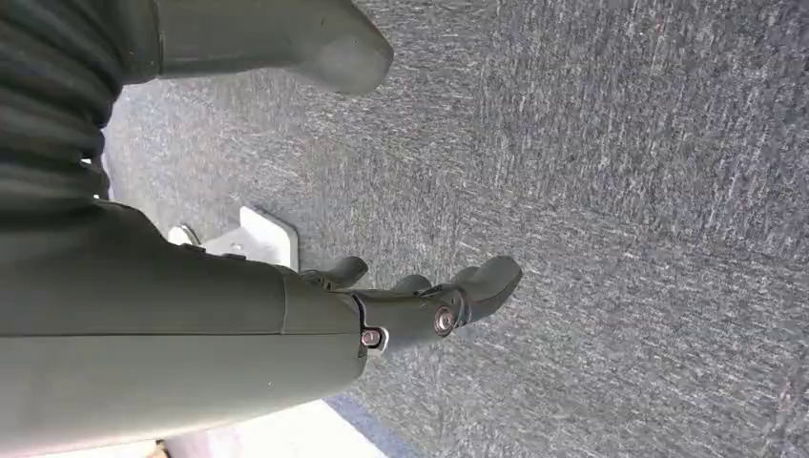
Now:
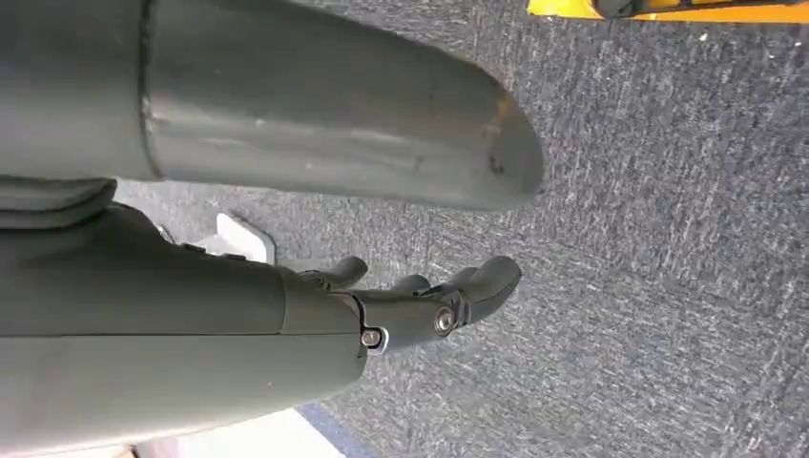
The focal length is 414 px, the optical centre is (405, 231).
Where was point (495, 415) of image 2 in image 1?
[529, 395]
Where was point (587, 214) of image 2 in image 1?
[622, 178]
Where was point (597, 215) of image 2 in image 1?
[633, 179]
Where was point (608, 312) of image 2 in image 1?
[647, 280]
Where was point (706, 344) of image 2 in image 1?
[757, 308]
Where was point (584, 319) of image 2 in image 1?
[622, 289]
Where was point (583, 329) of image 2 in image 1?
[621, 300]
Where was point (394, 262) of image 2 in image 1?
[420, 244]
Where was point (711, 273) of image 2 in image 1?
[760, 231]
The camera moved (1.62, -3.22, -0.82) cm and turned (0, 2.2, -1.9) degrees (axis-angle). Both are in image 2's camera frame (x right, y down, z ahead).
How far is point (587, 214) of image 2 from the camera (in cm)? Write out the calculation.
Same point in image 1: (622, 178)
Lens distortion: small
With the camera's turn undone = (622, 178) rotated by (0, -2.2, 1.9) degrees = (604, 186)
Shift in y = 186 - 214 = -28 px
Pixels from centre = 186 - 231 = -45 px
Depth = (focal length × move down - pixels from centre × move ahead) / shift = (414 × (-3.22) - (-45) × (-0.82)) / (-28) = (-1333.08 - 36.9) / (-28) = -1369.98 / (-28) = 48.9 cm
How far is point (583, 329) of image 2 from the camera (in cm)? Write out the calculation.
Same point in image 1: (621, 300)
Lens distortion: small
With the camera's turn undone = (621, 300) rotated by (0, -2.2, 1.9) degrees = (599, 305)
Shift in y = 305 - 329 = -24 px
Pixels from centre = 305 - 231 = 74 px
Depth = (focal length × move down - pixels from centre × move ahead) / shift = (414 × (-3.22) - 74 × (-0.82)) / (-24) = (-1333.08 - (-60.68)) / (-24) = -1272.4 / (-24) = 53.0 cm
